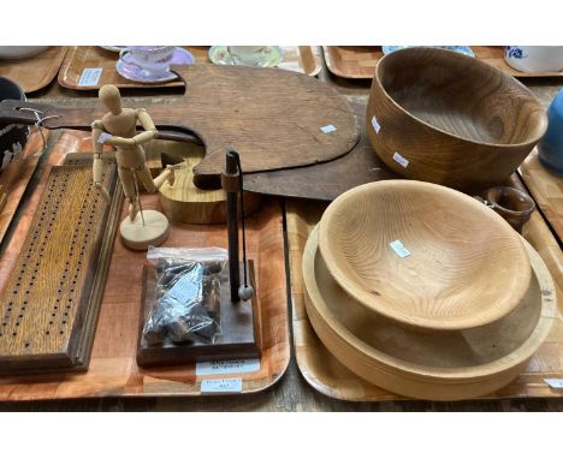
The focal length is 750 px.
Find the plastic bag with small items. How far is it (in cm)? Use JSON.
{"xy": [184, 296], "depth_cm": 92.1}
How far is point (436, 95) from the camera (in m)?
1.221
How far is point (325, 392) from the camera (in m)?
0.893
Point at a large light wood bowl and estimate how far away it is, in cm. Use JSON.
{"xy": [428, 351], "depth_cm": 88.2}
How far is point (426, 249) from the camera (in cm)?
99.7
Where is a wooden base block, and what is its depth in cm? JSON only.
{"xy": [223, 346], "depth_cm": 90.9}
